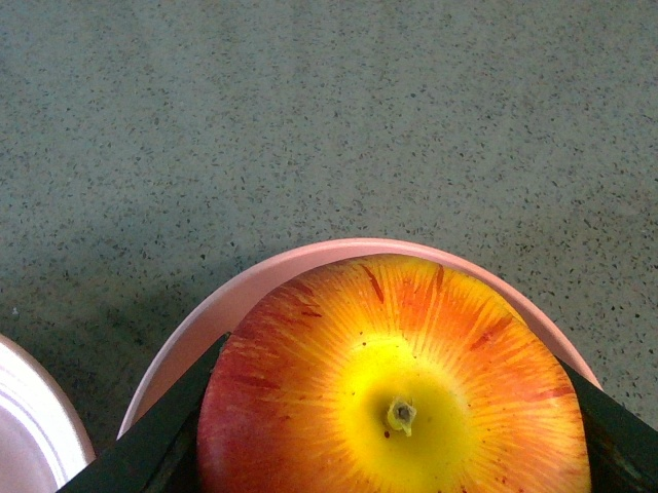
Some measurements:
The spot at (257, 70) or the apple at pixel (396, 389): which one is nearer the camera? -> apple at pixel (396, 389)
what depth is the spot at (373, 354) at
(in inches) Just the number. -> 2.7
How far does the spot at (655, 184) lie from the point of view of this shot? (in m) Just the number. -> 0.222
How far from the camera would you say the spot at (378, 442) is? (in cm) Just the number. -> 6.5
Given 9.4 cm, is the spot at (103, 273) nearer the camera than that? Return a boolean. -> false
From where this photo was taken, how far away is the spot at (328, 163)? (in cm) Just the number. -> 22.2
